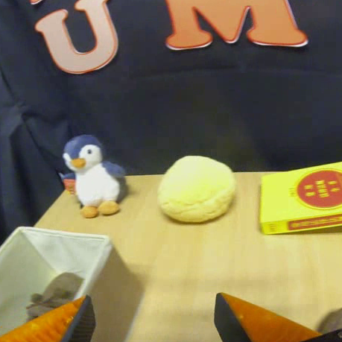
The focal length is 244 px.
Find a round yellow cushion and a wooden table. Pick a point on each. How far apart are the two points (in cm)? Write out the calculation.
Round yellow cushion: pixel (197, 189), depth: about 46.5 cm
Wooden table: pixel (190, 273), depth: about 42.0 cm
Difference in the image plane: about 17.7 cm
Depth difference = 46.5 - 42.0 = 4.5 cm
Straight-line distance = sqrt(difference in the image plane^2 + depth difference^2) = sqrt(17.7^2 + 4.5^2) = 18.3 cm
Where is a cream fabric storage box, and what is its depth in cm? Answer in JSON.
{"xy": [19, 280], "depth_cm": 37.0}
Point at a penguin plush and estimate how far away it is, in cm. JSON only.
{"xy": [93, 178], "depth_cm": 58.5}
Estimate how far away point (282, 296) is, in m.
0.327
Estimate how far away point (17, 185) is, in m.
0.898
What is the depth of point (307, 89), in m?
0.464
